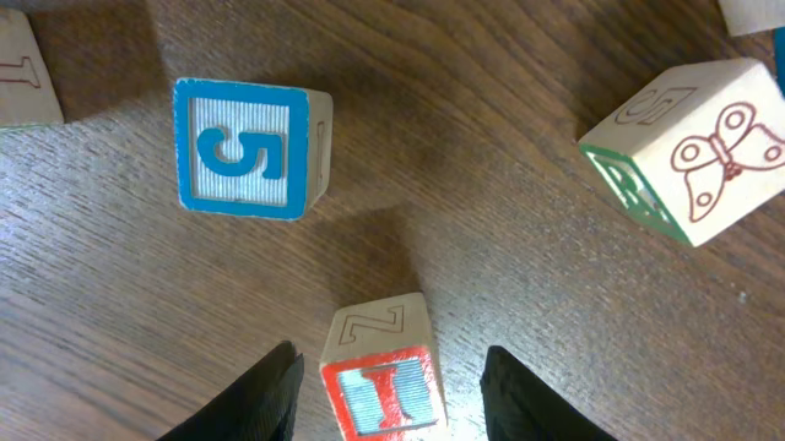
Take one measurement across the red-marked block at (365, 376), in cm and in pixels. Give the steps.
Real size: about 3.1 cm
Endpoints: (324, 384), (437, 364)
Size in pixels = sqrt((437 - 324)^2 + (384 - 364)^2) = 115 px
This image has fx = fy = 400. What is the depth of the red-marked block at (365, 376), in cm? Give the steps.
Depth = focal length * real size / size in pixels = 400 * 3.1 / 115 = 10.8 cm
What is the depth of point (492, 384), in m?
0.087
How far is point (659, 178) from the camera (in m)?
0.088
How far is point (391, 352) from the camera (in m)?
0.103
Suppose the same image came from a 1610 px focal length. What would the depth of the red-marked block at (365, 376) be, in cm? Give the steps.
Depth = focal length * real size / size in pixels = 1610 * 3.1 / 115 = 43.4 cm
